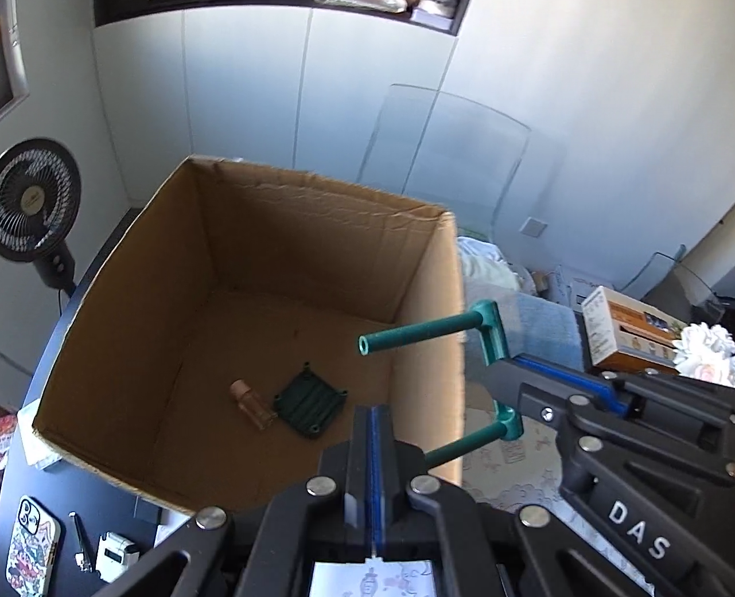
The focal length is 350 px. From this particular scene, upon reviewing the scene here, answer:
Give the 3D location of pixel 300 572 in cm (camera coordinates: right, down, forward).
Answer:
(-1.3, 5.0, 5.0)

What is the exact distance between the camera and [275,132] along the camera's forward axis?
1.13m

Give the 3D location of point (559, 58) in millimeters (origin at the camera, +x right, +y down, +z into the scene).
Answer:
(573, -744, 768)

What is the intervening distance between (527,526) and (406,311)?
1.215 feet

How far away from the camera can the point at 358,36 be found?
0.83 metres

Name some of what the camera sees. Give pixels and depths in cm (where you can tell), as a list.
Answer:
- open cardboard box (144, 312): 28.6 cm
- small brown bottle (252, 404): 36.4 cm
- black fan (31, 201)

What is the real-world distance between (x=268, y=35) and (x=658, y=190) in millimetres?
1539

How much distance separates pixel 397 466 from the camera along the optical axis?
0.09 metres

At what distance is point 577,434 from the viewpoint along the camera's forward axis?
0.286 feet

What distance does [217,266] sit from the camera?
17.23 inches

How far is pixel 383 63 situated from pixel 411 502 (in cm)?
112.2

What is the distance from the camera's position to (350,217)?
0.35m

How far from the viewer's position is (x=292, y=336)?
44.2 cm

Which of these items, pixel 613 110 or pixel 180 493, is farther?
pixel 613 110

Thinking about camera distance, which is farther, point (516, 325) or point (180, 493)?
point (516, 325)

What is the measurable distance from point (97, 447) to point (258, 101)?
114.6 centimetres

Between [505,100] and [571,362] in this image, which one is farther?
[505,100]

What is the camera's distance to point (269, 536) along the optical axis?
0.06 meters
